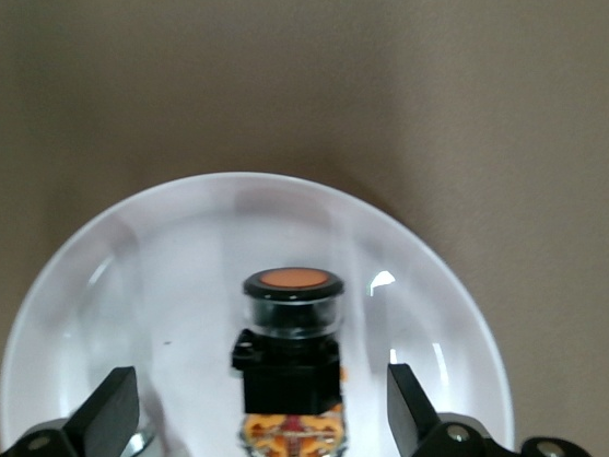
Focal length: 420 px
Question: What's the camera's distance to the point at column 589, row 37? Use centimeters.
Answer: 15.0

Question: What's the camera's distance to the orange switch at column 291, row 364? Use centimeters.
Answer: 13.6

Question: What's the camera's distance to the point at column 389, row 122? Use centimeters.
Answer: 15.7

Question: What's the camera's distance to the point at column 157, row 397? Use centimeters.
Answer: 16.9

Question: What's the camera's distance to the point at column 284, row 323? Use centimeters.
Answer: 13.4

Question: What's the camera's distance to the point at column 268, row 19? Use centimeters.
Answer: 15.6

